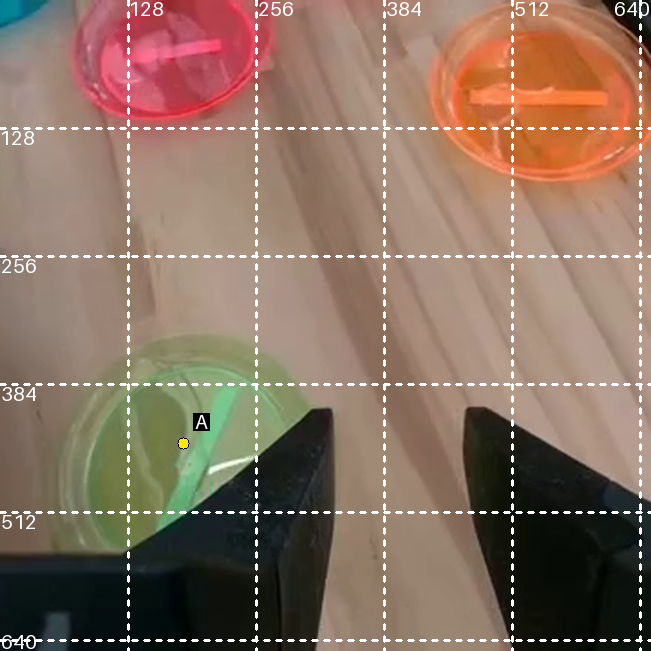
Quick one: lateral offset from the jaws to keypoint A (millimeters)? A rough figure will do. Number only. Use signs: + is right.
-110

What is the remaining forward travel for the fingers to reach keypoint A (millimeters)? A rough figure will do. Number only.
210

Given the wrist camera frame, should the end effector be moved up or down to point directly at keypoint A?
down

